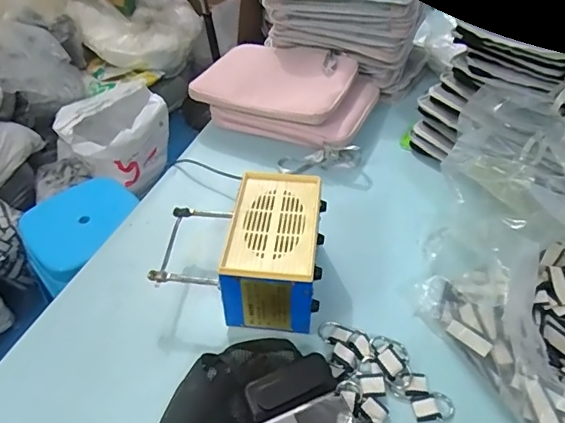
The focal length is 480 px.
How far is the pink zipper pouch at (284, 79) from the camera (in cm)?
94.2
